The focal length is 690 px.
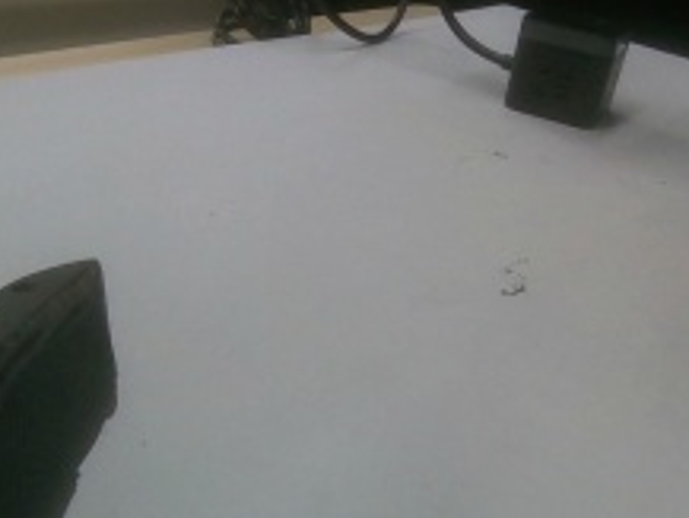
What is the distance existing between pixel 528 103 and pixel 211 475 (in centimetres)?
33.1

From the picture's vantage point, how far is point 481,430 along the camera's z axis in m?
0.204

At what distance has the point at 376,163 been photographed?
1.140 feet

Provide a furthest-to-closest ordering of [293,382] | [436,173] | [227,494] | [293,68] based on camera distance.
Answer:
[293,68] > [436,173] > [293,382] > [227,494]

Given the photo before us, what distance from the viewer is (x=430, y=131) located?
389 millimetres

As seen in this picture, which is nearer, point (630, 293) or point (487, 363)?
point (487, 363)

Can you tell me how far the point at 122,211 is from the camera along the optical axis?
0.286 m

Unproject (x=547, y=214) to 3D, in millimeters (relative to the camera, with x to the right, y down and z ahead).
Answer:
(95, -21, 321)

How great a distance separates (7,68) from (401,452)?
1.310 feet

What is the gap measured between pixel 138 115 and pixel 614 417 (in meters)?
0.276

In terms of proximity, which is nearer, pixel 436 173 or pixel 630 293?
pixel 630 293

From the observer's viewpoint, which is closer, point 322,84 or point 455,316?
point 455,316

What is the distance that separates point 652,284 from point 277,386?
0.538 ft

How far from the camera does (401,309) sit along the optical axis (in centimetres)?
24.9

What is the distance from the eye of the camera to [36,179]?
0.983 feet

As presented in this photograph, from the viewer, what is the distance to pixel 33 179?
300mm

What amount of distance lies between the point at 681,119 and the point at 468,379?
32.7cm

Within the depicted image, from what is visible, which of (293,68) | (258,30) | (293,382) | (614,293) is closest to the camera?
(293,382)

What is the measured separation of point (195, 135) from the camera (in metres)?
0.354

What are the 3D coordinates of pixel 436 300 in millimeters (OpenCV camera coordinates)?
(34, 15, 256)

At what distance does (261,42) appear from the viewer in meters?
0.487

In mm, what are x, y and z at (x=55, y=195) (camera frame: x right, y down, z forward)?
(-121, -27, 290)

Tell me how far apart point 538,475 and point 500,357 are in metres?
0.049
